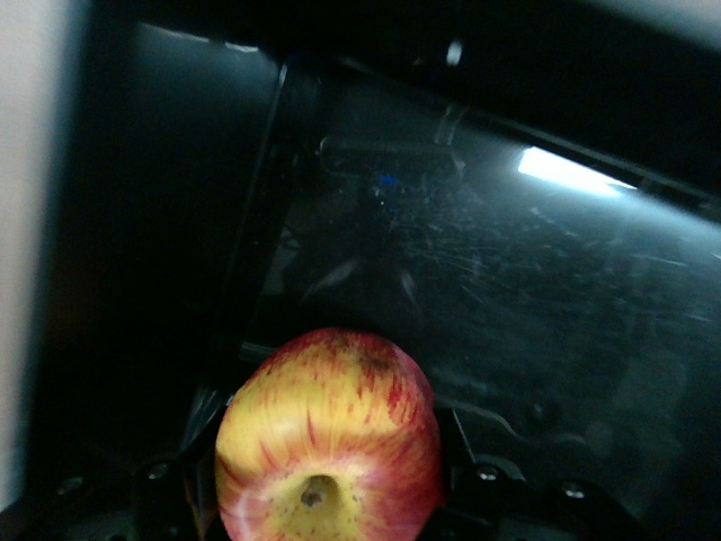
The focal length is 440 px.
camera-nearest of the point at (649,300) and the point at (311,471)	the point at (311,471)
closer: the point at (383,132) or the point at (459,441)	the point at (459,441)
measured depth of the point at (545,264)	17.7 centimeters
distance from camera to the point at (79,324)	10.8 centimeters
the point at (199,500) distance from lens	11.6 centimeters
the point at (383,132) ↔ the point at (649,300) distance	12.8 centimeters
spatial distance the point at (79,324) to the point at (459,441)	10.8 centimeters
